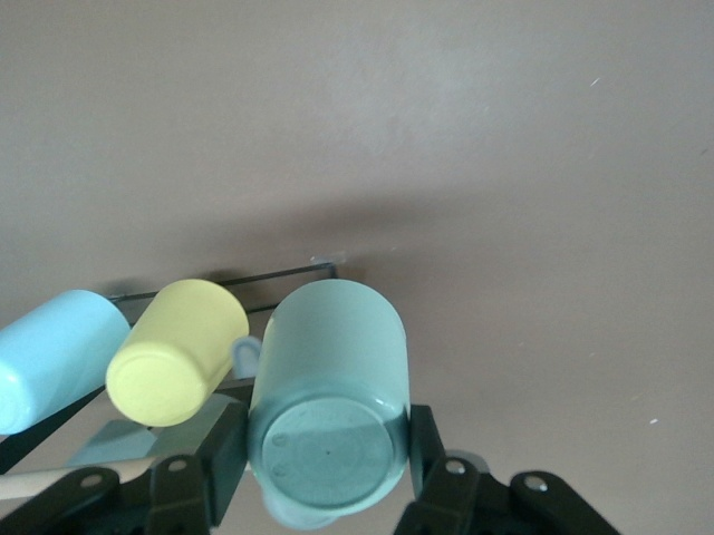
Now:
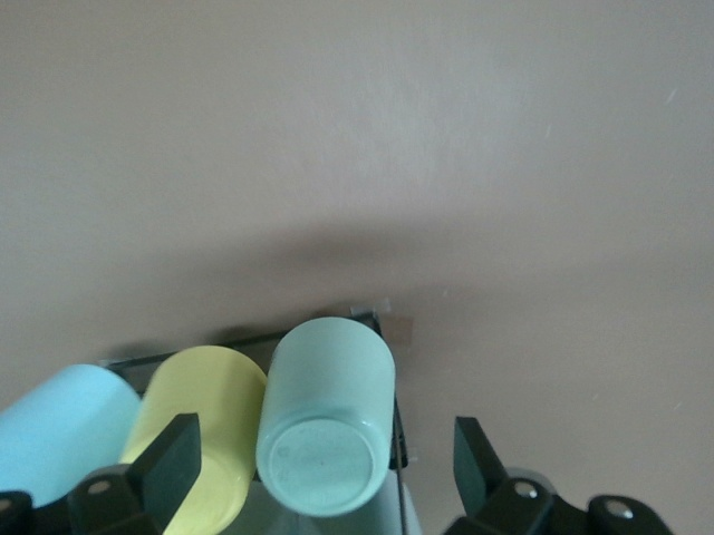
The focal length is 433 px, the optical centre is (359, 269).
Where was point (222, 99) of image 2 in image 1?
[202, 72]
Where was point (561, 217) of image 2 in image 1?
[495, 186]
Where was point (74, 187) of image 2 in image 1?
[75, 146]
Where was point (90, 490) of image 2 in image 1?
on the gripper
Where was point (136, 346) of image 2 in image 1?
[130, 285]
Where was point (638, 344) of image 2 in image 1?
[559, 299]
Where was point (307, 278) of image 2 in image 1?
[275, 231]
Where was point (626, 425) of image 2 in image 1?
[546, 367]
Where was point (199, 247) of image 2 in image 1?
[183, 202]
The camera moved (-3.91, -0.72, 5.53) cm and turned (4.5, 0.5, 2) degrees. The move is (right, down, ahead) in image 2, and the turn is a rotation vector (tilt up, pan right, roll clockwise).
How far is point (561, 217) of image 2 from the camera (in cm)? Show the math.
Match in image 1: (495, 186)
Lens distortion: small
Corrected for the turn = (495, 186) rotated by (-4.5, -0.5, -2) degrees = (487, 216)
Disparity in x = 487 - 561 = -74 px
Pixels from centre = 487 - 359 = 128 px
Depth = (focal length * move right - pixels from centre * move ahead) / disparity = (433 * (-3.91) - 128 * 5.53) / (-74) = (-1693.03 - 707.84) / (-74) = -2400.87 / (-74) = 32.4 cm
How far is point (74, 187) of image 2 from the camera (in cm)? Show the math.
Match in image 1: (75, 146)
Lens distortion: small
Corrected for the turn = (75, 146) rotated by (-4.5, -0.5, -2) degrees = (71, 191)
Disparity in y = 191 - 187 = 4 px, too small to triangulate
Depth by eye ≈ 32.1 cm
